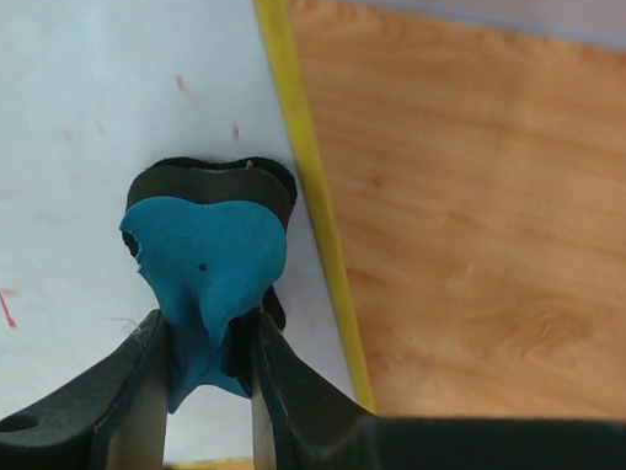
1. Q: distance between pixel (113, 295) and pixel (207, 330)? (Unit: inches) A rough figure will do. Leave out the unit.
2
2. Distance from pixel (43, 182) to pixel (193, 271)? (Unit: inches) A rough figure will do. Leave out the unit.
2
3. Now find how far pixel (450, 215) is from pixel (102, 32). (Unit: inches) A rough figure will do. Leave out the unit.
8
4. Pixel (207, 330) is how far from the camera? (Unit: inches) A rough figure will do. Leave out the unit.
5
